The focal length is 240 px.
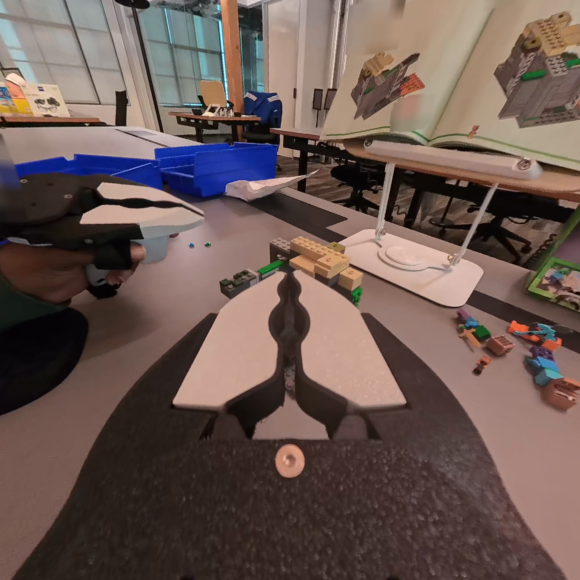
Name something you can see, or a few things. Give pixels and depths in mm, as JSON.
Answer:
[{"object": "wooden post", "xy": [231, 56], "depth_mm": 3674}]

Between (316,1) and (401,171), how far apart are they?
4337 millimetres

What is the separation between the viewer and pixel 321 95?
4.541 metres

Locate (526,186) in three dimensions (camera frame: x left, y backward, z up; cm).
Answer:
(-26.2, -27.0, 11.5)

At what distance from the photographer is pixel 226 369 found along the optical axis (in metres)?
0.073

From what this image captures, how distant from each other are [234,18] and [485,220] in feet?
14.303

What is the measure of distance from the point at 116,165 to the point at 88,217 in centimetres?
49.6

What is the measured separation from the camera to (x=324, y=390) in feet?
0.221

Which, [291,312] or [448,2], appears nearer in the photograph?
[291,312]

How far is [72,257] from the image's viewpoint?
0.695 feet

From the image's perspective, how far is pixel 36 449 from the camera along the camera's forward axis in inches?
7.04

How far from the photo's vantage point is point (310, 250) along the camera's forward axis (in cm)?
24.2

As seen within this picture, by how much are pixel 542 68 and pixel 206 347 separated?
40.1 centimetres

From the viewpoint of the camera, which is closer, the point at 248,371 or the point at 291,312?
the point at 248,371

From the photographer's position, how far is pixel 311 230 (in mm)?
521

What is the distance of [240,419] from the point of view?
6.8cm

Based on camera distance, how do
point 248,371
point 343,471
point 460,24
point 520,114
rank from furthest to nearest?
point 460,24, point 520,114, point 248,371, point 343,471

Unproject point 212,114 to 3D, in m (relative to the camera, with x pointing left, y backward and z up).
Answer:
(0.944, -2.952, 2.131)
